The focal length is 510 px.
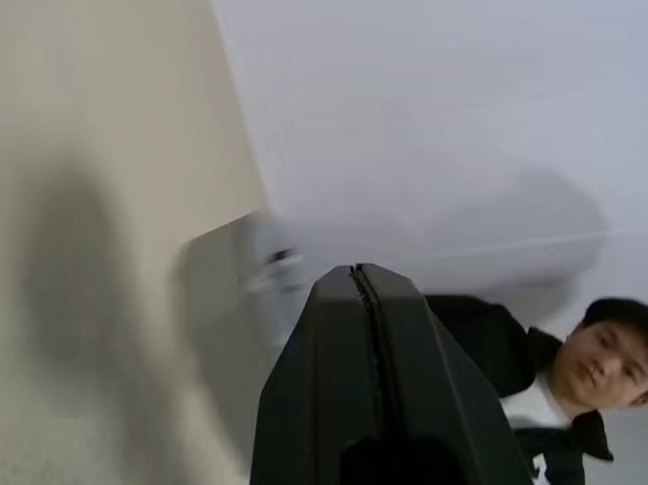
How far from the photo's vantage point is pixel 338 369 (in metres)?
0.067

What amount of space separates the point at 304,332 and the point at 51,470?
0.534ft

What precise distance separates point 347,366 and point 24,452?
162 mm

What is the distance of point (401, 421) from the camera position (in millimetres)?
61

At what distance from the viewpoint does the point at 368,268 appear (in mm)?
94

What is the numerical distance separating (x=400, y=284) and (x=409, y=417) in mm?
27

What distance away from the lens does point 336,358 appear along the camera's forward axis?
68 mm

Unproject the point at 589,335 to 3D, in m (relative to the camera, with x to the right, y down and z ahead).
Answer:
(0.470, 0.166, 0.909)

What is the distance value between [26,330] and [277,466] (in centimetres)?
16.2

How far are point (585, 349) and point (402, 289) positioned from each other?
956 mm

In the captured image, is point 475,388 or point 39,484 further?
point 39,484

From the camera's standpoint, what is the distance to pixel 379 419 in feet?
0.206

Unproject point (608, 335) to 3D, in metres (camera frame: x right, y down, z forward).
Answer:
(0.499, 0.165, 0.900)

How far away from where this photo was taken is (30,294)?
188 mm

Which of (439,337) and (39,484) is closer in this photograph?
(439,337)

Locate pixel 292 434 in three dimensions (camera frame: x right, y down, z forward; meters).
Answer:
(-0.004, 0.024, 0.063)

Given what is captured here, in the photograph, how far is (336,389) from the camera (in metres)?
0.064

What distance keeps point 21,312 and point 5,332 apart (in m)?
0.011

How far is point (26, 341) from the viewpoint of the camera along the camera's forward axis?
0.596ft

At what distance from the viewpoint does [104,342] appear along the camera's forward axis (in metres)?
0.233
